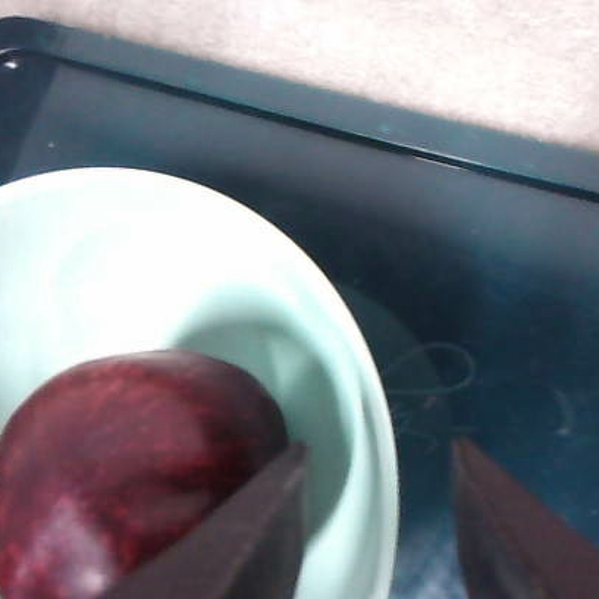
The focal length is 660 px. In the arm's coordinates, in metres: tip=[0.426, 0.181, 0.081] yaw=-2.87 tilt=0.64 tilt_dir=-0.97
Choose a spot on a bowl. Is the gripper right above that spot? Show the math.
Bowl: at (60, 269)
Spot straight below the gripper: (382, 462)
Error right in the picture ≈ -0.076 m
Error up in the picture ≈ 0.041 m
Picture right, in the arm's axes = (cos(yaw), sin(yaw)) = (cos(-2.87), sin(-2.87)) = (-0.963, -0.268)
Picture up, in the arm's axes = (-sin(yaw), cos(yaw)) = (0.268, -0.963)
Move = error right × picture right + error up × picture up = -0.076 × (-0.963, -0.268) + 0.041 × (0.268, -0.963) = (0.084, -0.019) m
Target = tip + move = (0.426, 0.181) + (0.084, -0.019) = (0.510, 0.162) m
Length of the move = √(0.084² + (-0.019)²) = 0.086 m
Lined up (within 0.02 m)? 0.086 ≥ 0.02, so no
